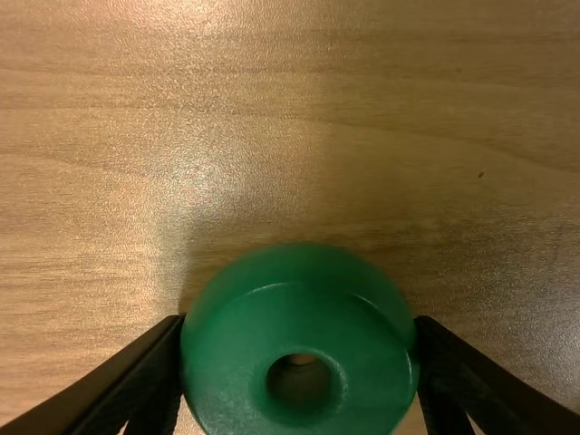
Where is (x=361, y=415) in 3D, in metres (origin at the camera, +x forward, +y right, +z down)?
(0.080, 0.015, 0.045)

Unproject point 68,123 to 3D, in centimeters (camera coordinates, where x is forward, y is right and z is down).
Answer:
(8.3, -5.3, -2.2)

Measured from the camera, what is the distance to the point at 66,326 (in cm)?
9.6

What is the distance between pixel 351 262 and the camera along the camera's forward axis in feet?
0.272

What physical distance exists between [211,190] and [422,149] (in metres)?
0.052

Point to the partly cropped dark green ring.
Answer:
[240, 348]

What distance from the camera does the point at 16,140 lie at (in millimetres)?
84

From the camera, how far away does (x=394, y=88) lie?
0.081m

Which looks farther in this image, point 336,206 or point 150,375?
point 336,206

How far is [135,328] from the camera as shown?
97mm

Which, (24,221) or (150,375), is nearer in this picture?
(150,375)

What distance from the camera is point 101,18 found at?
3.03 inches

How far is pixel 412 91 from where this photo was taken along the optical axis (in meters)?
0.081

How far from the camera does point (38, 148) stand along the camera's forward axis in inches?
3.31

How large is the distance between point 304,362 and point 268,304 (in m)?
0.028

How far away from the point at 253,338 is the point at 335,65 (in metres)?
0.063

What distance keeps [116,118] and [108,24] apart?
0.066 feet
